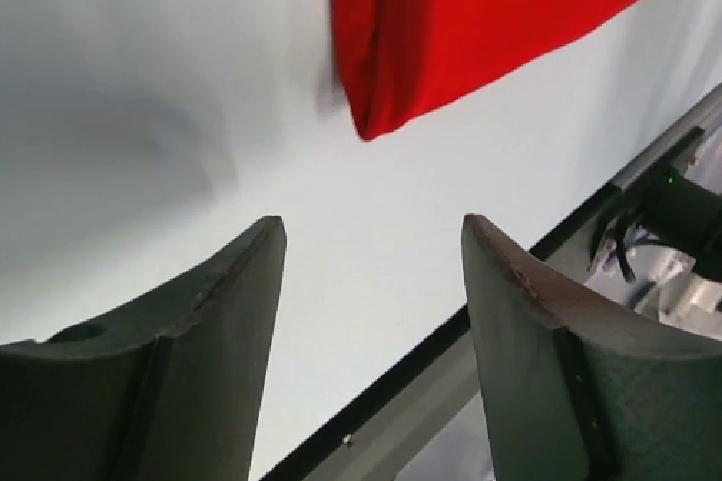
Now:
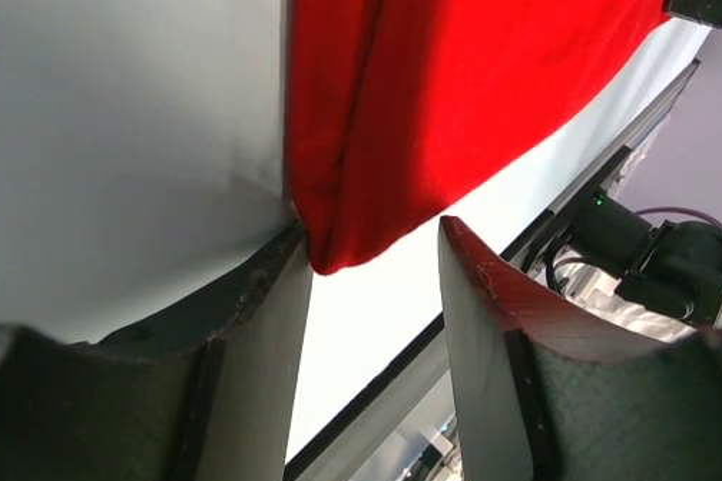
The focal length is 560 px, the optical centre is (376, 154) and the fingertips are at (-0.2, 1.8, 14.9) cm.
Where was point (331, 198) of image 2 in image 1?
[369, 75]
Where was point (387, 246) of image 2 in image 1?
[415, 116]
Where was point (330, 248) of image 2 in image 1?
[369, 117]
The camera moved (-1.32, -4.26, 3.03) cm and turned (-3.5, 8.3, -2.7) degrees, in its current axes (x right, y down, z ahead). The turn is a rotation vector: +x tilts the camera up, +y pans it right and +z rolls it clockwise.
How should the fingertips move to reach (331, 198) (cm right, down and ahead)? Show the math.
In image 1: (369, 75)
Lens distortion: small
With the camera's turn undone = (369, 75) rotated by (3.5, -8.3, 2.7) degrees = (291, 36)
Shift in y = 36 - 198 = -162 px
Pixels from centre = 36 - 154 = -118 px
Depth = (focal length * move down - pixels from centre * move ahead) / shift = (560 * (-4.26) - (-118) * 3.03) / (-162) = (-2385.6 - (-357.54)) / (-162) = -2028.06 / (-162) = 12.5 cm
Right of the camera = (x - centre x) * depth / focal length = (331 - 376) * 12.5 / 560 = -1.0 cm
Down from the camera = (y - centre y) * depth / focal length = (198 - 154) * 12.5 / 560 = 1.0 cm
Offset = (right, down, depth) - fingertips = (-1.0, 1.0, 12.5) - (-0.2, 1.8, 14.9) = (-0.8, -0.8, -2.4) cm
Between the fingers? no
